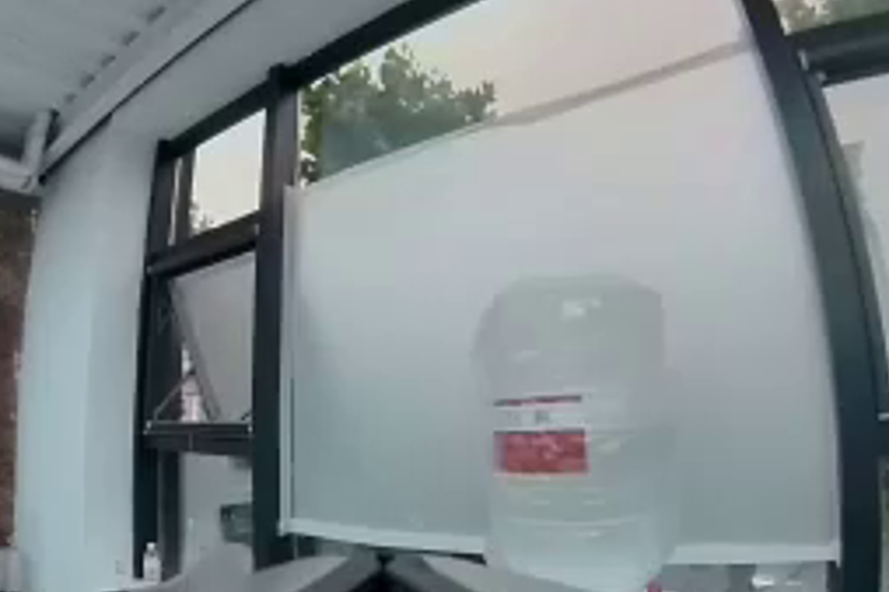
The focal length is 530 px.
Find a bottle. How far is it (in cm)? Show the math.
Pixel: (572, 355)
Endpoints: (487, 447), (669, 434)
Span in the image = sqrt((669 - 487)^2 + (447 - 434)^2) = 182 px
Physical span: about 24.0 cm
Distance from the camera = focal length * physical span / span in the image = 530 * 24.0 / 182 = 69.9 cm
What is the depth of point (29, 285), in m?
2.866
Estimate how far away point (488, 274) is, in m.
1.443
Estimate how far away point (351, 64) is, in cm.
195.6
